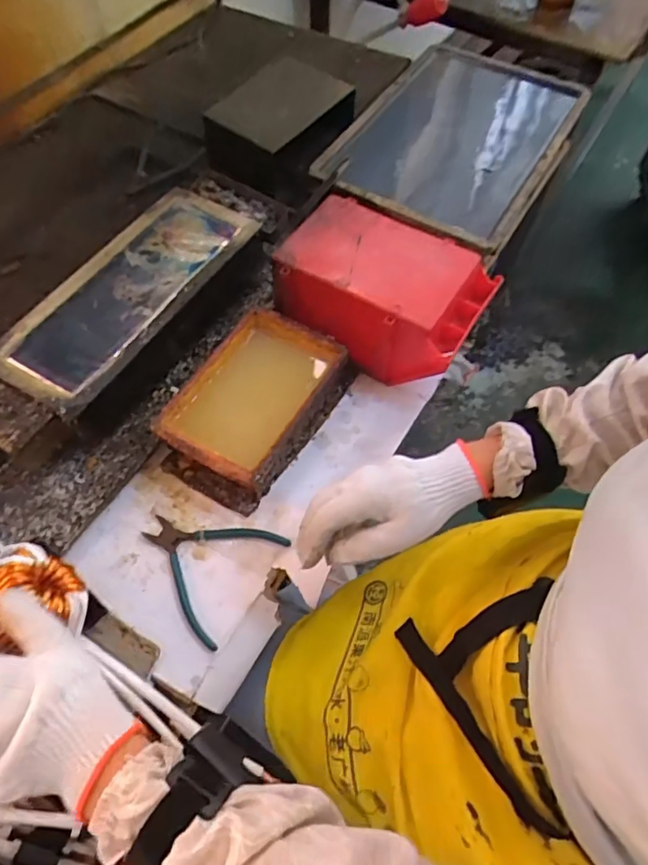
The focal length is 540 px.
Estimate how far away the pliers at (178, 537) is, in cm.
55.7
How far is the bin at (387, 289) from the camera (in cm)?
65.8
